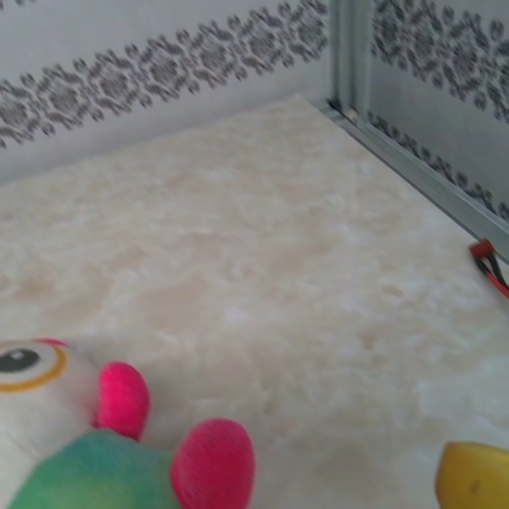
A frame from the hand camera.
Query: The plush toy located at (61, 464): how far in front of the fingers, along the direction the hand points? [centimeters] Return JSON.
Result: {"estimate_cm": 7.6}
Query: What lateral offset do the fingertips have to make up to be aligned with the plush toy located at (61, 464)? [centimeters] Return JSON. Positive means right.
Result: {"right_cm": -6.0}
